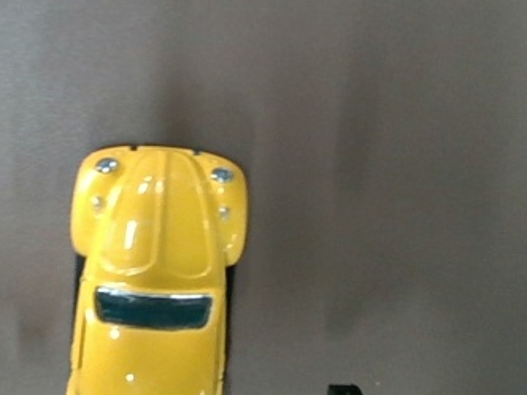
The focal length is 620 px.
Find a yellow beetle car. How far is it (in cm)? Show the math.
Location: (146, 324)
Endpoints: (73, 326), (226, 333)
Apparent span = √((226 - 73)² + (333 - 326)²) = 153 px
Physical span ≈ 4.0 cm
Distance = focal length · physical span / apparent span = 620 · 4.0 / 153 = 16.2 cm
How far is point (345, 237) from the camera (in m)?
0.179
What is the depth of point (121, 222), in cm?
15.3
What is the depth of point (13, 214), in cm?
17.5
